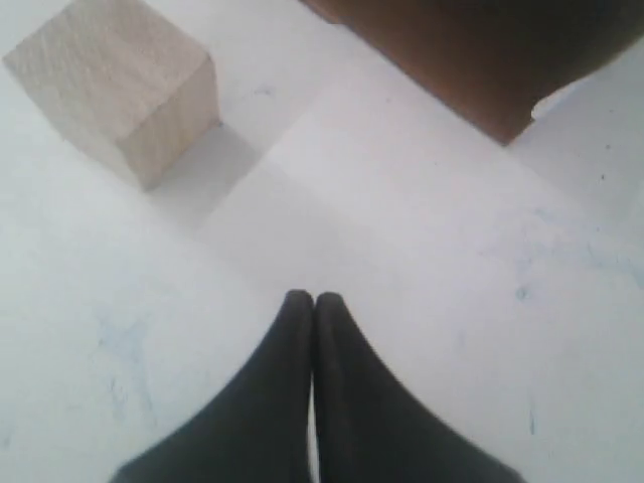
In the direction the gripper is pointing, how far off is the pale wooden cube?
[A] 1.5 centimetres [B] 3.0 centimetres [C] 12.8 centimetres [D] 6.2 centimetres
[C]

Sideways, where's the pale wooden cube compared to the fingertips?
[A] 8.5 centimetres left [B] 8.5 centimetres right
[A]

